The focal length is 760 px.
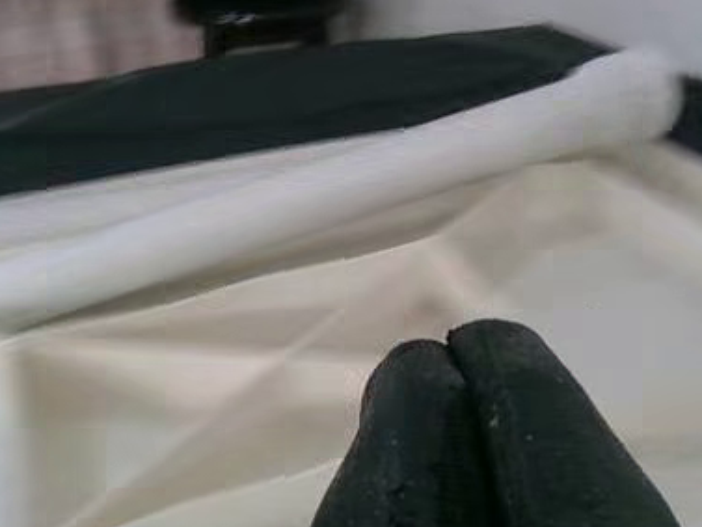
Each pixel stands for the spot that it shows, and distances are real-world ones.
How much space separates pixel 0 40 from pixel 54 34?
0.077 m

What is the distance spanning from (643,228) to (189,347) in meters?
0.221

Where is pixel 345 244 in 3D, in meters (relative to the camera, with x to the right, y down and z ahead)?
(-0.003, -0.008, 0.344)

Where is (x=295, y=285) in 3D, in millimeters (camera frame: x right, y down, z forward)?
(-24, 10, 318)

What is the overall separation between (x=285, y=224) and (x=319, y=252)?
0.020 metres

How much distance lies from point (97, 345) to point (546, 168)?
0.224 m

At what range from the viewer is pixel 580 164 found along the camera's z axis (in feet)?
1.236

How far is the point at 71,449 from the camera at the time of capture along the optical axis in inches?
10.05

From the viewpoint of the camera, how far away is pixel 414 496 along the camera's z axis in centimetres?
6.2

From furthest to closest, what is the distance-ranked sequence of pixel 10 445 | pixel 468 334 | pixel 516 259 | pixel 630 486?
pixel 516 259, pixel 10 445, pixel 468 334, pixel 630 486

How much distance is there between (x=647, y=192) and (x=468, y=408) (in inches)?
13.15

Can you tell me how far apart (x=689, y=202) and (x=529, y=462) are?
1.127 ft

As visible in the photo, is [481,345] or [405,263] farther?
[405,263]

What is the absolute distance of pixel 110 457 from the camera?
252mm

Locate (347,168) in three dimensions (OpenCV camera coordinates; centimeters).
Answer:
(-0.2, -4.3, 35.1)

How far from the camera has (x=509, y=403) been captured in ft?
0.235

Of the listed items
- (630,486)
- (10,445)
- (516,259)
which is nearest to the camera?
(630,486)

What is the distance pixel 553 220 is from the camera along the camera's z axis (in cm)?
36.9

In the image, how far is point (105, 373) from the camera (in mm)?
280

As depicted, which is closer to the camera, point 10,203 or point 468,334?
point 468,334

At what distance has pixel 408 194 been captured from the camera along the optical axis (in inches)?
13.81

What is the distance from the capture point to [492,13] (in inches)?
33.44

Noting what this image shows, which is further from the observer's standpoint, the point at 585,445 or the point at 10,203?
the point at 10,203
